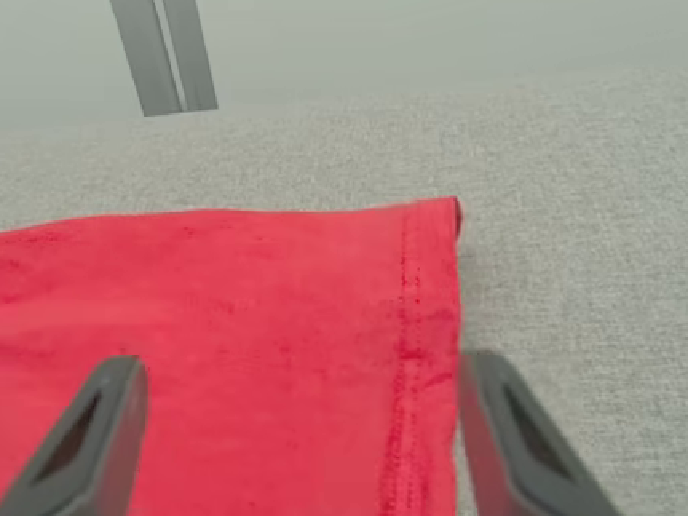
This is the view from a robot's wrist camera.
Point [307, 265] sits 10.7 inches from the camera.
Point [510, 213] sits 12.3 inches from the camera.
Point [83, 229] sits 11.8 inches from the camera.
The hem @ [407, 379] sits 9.1 inches from the camera.
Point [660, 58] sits 28.9 inches from the camera.
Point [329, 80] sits 29.7 inches from the camera.
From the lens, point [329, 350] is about 9.6 inches away.
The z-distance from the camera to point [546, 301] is 10.5 inches.
